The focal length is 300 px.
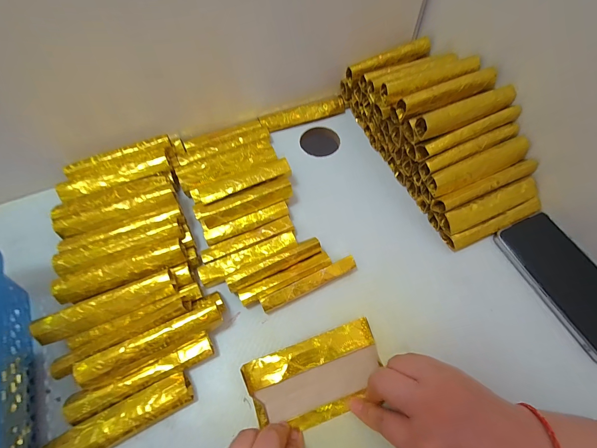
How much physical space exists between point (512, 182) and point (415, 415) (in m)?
0.30

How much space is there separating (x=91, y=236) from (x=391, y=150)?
0.38m

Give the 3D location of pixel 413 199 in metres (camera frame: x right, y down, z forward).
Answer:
(0.153, -0.033, 0.402)

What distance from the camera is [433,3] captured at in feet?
1.37

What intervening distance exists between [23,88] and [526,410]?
2.301ft

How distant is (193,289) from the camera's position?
0.33 m

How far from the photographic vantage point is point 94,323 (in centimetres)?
30.4

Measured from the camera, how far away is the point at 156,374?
0.29 metres

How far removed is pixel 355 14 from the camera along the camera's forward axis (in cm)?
53.5

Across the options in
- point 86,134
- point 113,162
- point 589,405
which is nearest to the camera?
point 589,405

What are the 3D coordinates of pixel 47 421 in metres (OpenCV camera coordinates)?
(-0.237, 0.186, 0.286)

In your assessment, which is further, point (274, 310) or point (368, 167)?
point (368, 167)

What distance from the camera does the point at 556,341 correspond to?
0.32 metres

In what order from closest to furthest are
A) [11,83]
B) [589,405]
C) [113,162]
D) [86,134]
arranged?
[589,405], [113,162], [11,83], [86,134]

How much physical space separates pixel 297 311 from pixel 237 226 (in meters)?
0.12

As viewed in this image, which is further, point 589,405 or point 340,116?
point 340,116

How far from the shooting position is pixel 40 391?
293mm

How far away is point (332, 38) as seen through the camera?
575mm

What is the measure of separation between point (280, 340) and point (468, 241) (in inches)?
9.83

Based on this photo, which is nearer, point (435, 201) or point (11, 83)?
point (435, 201)

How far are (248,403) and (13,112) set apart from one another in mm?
519

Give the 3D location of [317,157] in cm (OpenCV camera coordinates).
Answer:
(2.8, -9.8, 44.4)

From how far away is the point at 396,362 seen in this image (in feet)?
0.87
